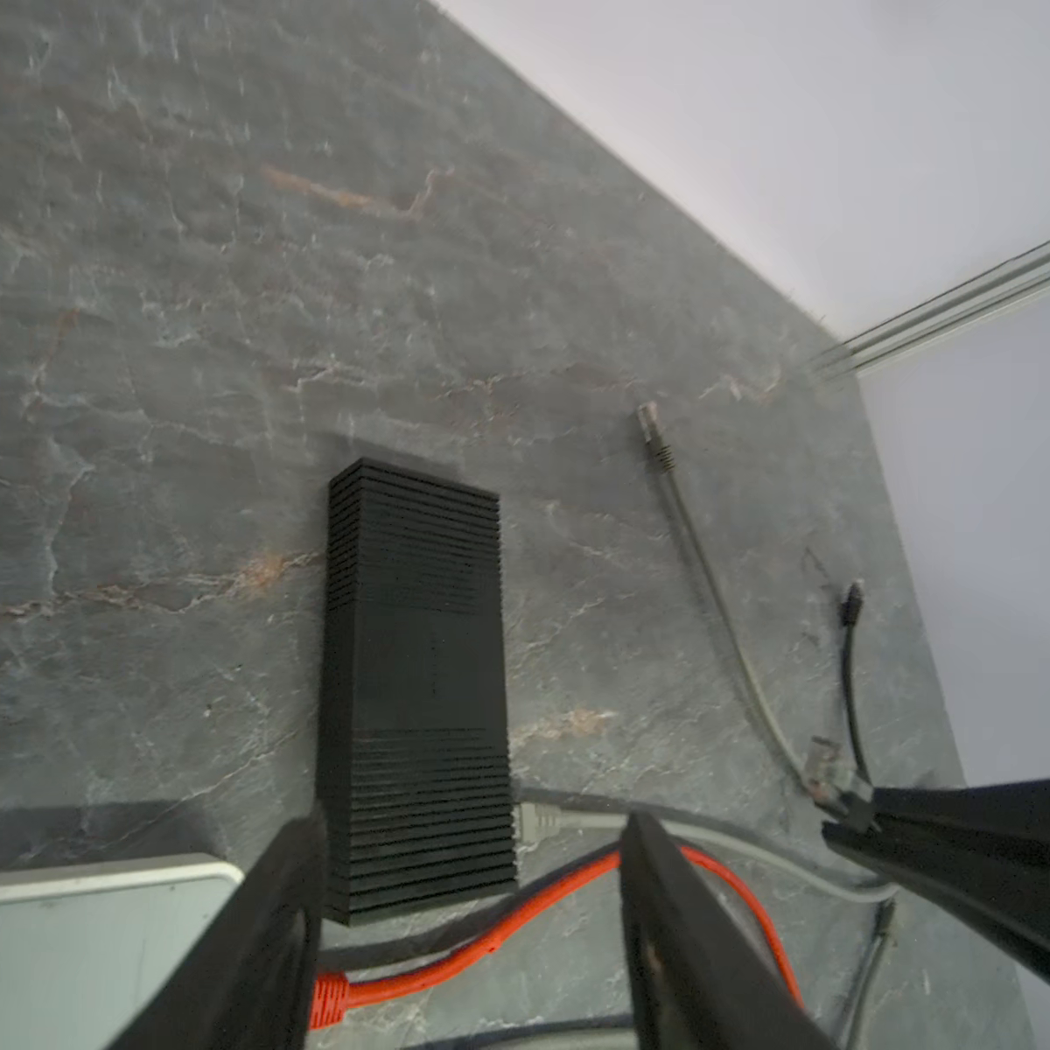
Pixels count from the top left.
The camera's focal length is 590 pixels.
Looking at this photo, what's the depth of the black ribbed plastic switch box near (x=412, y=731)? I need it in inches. 7.9
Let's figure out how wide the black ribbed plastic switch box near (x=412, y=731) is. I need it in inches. 2.7
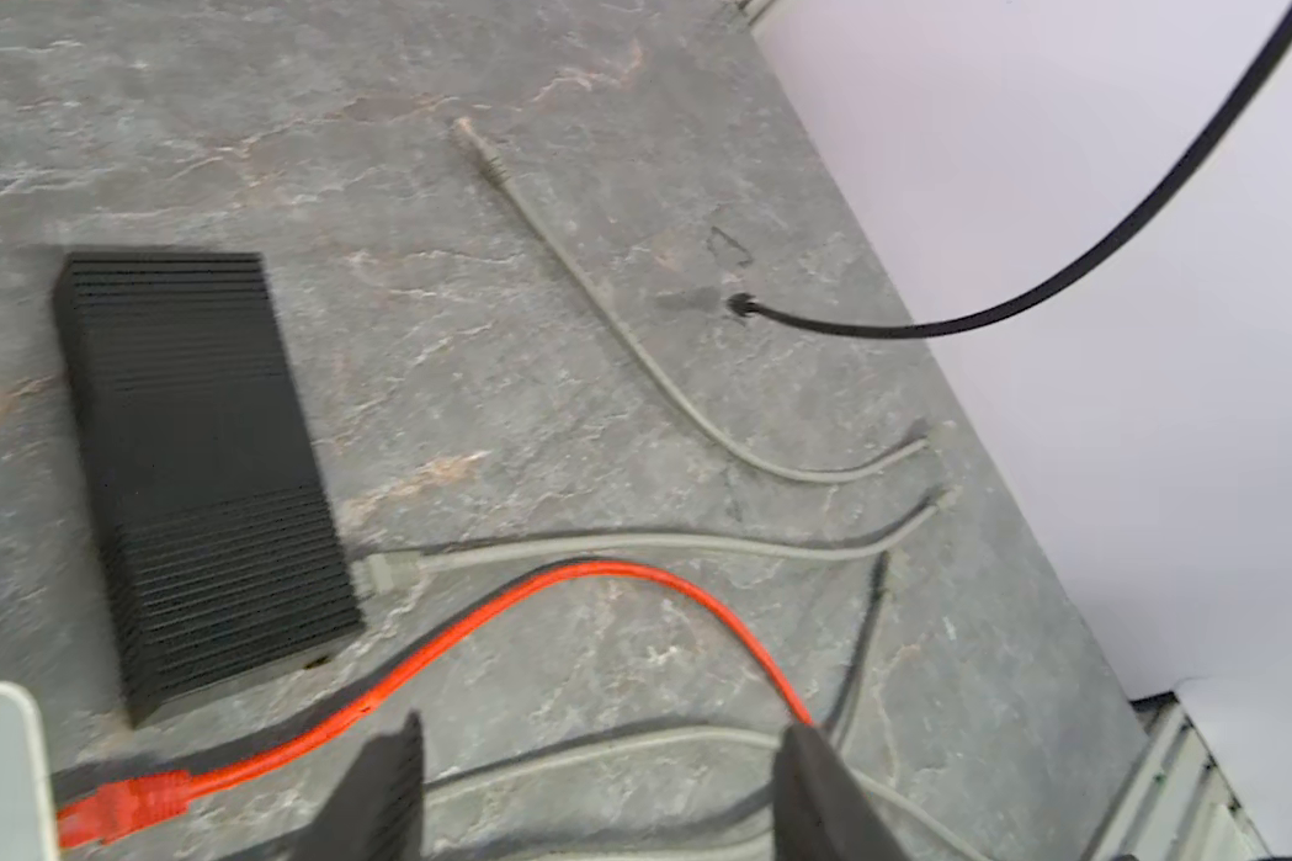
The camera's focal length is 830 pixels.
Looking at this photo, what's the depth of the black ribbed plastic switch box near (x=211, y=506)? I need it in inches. 10.4
